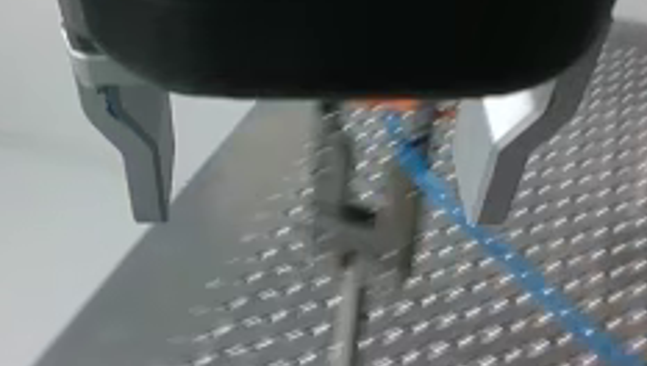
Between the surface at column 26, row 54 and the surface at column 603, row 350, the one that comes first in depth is the surface at column 603, row 350.
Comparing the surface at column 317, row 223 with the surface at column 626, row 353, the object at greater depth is the surface at column 626, row 353.
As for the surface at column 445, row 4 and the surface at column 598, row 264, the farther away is the surface at column 598, row 264.
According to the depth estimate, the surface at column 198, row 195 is 46 centimetres from the camera.
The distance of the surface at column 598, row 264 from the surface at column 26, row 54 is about 133 centimetres.
